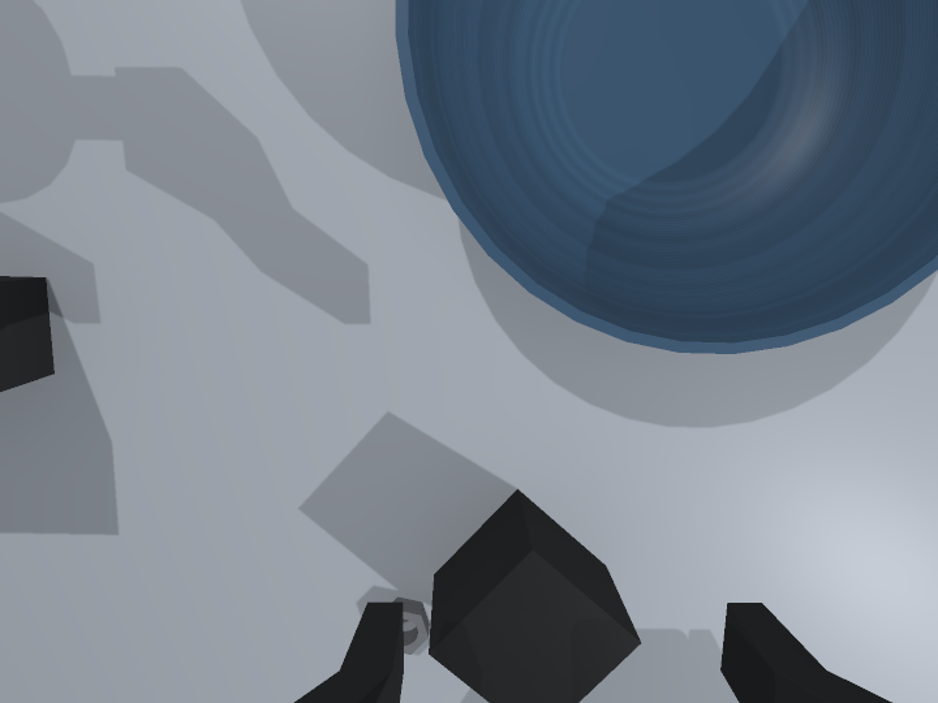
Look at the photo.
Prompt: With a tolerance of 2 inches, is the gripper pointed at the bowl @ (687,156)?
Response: no

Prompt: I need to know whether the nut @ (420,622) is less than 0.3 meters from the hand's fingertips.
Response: yes

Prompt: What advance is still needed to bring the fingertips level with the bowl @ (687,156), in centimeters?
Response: approximately 8.9 centimeters

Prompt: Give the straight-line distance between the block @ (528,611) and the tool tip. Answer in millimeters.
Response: approximately 52 millimeters

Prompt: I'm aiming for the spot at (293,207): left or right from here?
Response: left

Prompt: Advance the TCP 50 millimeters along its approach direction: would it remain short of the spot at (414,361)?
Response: yes

